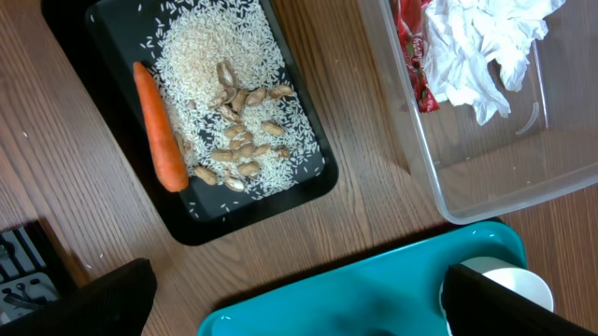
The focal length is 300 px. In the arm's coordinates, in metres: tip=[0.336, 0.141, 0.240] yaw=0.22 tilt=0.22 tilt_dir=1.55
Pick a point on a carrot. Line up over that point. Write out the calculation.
Carrot: pixel (169, 167)
Spot straight below the gripper: (288, 147)
Gap right in the picture: about -0.121 m
Gap up in the picture: about -0.018 m
Picture right, in the arm's axes = (cos(yaw), sin(yaw)) = (cos(0.22), sin(0.22)) = (0.976, 0.218)
Picture up, in the arm's axes = (-sin(yaw), cos(yaw)) = (-0.218, 0.976)
Move = gap right * picture right + gap up * picture up = -0.121 * (0.976, 0.218) + (-0.018) * (-0.218, 0.976) = (-0.114, -0.044) m
Goal = tip + move = (0.336, 0.141) + (-0.114, -0.044) = (0.222, 0.097) m
Length of the move = sqrt((-0.114)^2 + (-0.044)^2) = 0.122 m
Lined up before the move (within 0.02 m)? 0.122 >= 0.02, so no
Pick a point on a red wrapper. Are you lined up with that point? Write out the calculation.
Red wrapper: pixel (405, 14)
Spot straight below the gripper: (288, 147)
Gap right in the picture: about 0.106 m
Gap up in the picture: about 0.128 m
Picture right, in the arm's axes = (cos(yaw), sin(yaw)) = (cos(0.22), sin(0.22)) = (0.976, 0.218)
Picture up, in the arm's axes = (-sin(yaw), cos(yaw)) = (-0.218, 0.976)
Move = gap right * picture right + gap up * picture up = 0.106 * (0.976, 0.218) + 0.128 * (-0.218, 0.976) = (0.076, 0.148) m
Goal = tip + move = (0.336, 0.141) + (0.076, 0.148) = (0.412, 0.289) m
Length of the move = sqrt(0.076^2 + 0.148^2) = 0.166 m
Lined up (within 0.02 m)? 0.166 >= 0.02, so no
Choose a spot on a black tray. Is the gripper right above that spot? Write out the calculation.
Black tray: pixel (100, 63)
Spot straight below the gripper: (288, 147)
Gap right in the picture: about -0.186 m
Gap up in the picture: about 0.085 m
Picture right, in the arm's axes = (cos(yaw), sin(yaw)) = (cos(0.22), sin(0.22)) = (0.976, 0.218)
Picture up, in the arm's axes = (-sin(yaw), cos(yaw)) = (-0.218, 0.976)
Move = gap right * picture right + gap up * picture up = -0.186 * (0.976, 0.218) + 0.085 * (-0.218, 0.976) = (-0.200, 0.042) m
Goal = tip + move = (0.336, 0.141) + (-0.200, 0.042) = (0.136, 0.183) m
Length of the move = sqrt((-0.200)^2 + 0.042^2) = 0.204 m
Lined up (within 0.02 m)? 0.204 >= 0.02, so no
